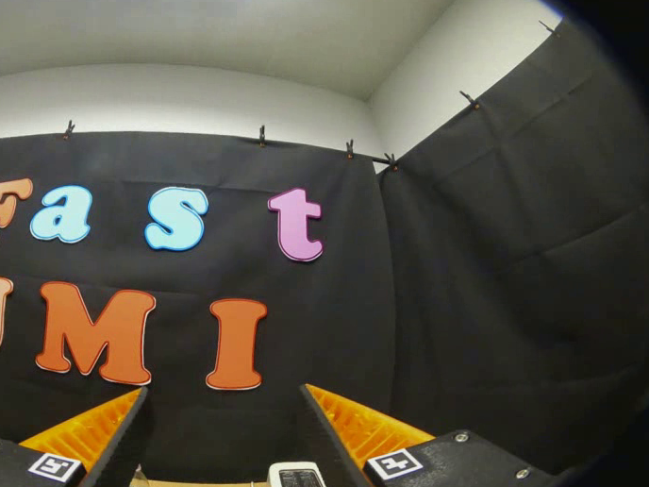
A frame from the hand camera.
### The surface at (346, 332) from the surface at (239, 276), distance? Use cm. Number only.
32.1

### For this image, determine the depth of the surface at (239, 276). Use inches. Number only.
27.3

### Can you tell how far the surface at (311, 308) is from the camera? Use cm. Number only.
75.0

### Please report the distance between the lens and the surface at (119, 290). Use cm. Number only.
56.3

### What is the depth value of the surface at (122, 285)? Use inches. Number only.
22.4

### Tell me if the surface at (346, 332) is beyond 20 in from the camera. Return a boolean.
true

